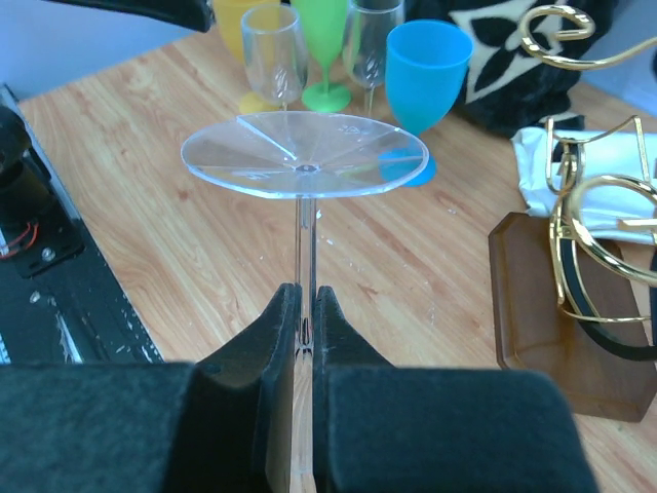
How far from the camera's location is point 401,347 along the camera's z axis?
38.5cm

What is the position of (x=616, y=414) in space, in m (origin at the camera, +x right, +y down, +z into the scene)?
(0.250, 0.146, 0.339)

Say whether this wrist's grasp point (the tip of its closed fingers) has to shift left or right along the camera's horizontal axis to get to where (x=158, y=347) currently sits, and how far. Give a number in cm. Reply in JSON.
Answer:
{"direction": "left", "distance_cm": 15.8}

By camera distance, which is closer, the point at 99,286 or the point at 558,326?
the point at 558,326

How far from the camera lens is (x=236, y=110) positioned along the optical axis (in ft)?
1.951

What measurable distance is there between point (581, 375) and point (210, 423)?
1.329 ft

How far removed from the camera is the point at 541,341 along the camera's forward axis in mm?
370

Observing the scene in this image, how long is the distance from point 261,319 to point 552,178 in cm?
47.5

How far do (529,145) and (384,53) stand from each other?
9.16 inches

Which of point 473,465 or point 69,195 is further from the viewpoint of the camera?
point 69,195

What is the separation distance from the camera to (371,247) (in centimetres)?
45.2

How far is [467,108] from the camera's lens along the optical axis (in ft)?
1.733

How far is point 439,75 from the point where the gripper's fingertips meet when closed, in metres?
0.302

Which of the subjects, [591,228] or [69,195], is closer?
[591,228]

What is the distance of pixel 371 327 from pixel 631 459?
239mm

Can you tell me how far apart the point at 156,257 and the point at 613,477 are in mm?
477

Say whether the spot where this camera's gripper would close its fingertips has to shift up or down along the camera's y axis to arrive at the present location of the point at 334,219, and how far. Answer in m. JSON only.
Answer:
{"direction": "up", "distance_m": 0.049}

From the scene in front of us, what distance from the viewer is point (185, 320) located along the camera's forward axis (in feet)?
1.334

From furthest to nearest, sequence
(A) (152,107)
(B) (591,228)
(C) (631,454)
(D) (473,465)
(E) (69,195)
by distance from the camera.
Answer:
(A) (152,107)
(E) (69,195)
(B) (591,228)
(C) (631,454)
(D) (473,465)

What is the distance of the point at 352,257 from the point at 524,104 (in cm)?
29.4

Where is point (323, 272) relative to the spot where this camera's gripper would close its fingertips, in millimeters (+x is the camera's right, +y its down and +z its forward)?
(5, 12, 285)

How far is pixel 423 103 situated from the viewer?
398mm

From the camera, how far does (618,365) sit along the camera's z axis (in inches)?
14.01

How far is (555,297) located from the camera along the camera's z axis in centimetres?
39.3

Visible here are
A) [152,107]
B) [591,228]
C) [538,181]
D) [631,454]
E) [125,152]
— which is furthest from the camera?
[152,107]

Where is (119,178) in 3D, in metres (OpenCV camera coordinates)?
(-0.272, -0.087, 0.523)

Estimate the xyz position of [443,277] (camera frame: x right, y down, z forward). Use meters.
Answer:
(0.127, 0.036, 0.427)
